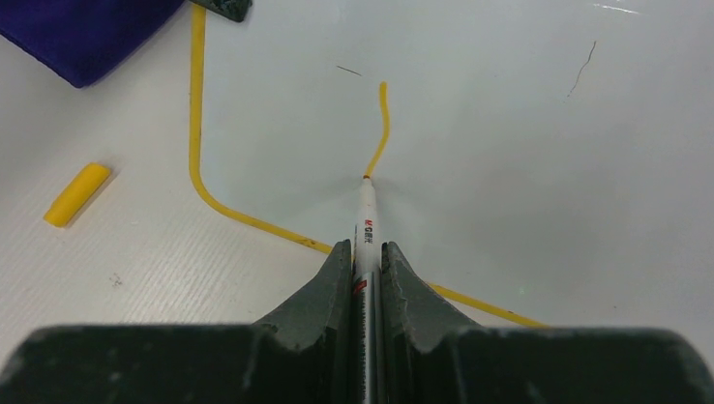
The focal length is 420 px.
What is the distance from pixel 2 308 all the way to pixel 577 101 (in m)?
0.30

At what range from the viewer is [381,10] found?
6.38 inches

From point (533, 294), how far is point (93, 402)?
0.775 feet

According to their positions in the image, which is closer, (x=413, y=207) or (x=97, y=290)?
(x=413, y=207)

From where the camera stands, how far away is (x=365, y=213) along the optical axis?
170 millimetres

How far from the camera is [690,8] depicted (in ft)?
0.45

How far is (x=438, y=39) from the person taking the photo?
163 millimetres

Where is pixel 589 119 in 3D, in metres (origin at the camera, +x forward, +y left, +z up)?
(0.167, -0.095, 0.034)

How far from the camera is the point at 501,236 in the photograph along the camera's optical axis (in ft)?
0.70

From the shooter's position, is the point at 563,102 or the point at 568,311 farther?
the point at 568,311

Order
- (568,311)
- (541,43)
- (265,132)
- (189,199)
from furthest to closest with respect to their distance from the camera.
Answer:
(189,199) → (568,311) → (265,132) → (541,43)

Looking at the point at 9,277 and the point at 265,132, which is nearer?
the point at 265,132

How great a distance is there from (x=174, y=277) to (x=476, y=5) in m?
0.21

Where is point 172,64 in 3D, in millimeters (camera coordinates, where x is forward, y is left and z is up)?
(282, 122, 92)

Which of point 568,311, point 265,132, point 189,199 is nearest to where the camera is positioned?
point 265,132

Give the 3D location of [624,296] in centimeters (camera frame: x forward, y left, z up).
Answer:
(21.7, -14.3, -5.0)

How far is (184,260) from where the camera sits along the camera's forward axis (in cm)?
24.8

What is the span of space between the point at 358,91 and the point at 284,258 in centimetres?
11.7

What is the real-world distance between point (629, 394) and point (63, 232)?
0.29m

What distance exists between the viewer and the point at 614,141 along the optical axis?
170mm

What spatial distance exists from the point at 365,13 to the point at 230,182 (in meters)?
0.12

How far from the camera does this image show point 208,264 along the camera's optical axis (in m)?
0.25

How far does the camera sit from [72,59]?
0.848 feet
